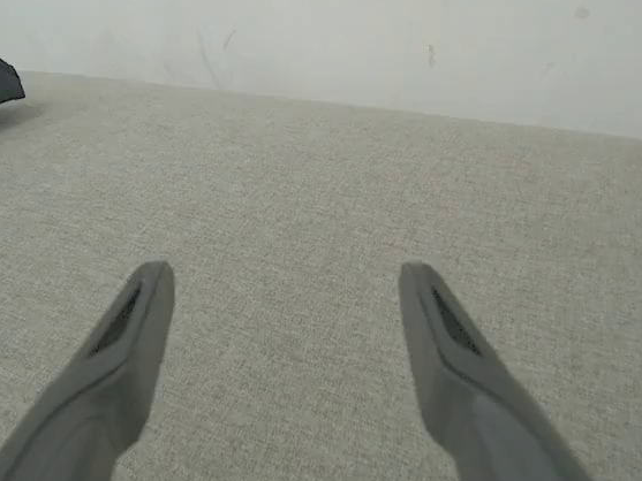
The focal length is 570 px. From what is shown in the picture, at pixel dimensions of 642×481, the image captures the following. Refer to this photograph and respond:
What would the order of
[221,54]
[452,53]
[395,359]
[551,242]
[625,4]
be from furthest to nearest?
[221,54]
[452,53]
[625,4]
[551,242]
[395,359]

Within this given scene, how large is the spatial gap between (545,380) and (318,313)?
0.087 meters

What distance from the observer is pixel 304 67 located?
0.593m

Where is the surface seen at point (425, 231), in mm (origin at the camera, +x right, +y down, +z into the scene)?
(50, -4, 278)

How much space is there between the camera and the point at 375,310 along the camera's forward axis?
0.777 ft

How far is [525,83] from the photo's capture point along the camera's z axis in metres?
0.515

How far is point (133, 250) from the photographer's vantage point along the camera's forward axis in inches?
10.83

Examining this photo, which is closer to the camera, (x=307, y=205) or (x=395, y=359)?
(x=395, y=359)

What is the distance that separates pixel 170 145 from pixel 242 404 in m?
0.217

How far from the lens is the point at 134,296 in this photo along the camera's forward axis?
0.095 metres

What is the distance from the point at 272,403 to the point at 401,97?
1.403ft

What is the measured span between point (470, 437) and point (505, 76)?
0.496 m

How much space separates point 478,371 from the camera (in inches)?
3.21

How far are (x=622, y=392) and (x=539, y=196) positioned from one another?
129 millimetres

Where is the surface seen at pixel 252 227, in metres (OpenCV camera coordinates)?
(-0.035, -0.007, 0.286)

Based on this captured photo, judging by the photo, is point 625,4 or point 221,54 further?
point 221,54

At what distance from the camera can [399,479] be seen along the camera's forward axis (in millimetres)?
182

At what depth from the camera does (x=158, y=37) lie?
64.6cm

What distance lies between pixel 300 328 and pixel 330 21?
1.336 ft

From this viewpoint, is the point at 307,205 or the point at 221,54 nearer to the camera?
the point at 307,205

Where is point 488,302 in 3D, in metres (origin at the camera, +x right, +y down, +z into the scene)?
(0.068, 0.025, 0.239)

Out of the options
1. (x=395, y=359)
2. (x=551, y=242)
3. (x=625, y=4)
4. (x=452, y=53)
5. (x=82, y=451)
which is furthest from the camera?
(x=452, y=53)

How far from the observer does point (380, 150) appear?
360 millimetres
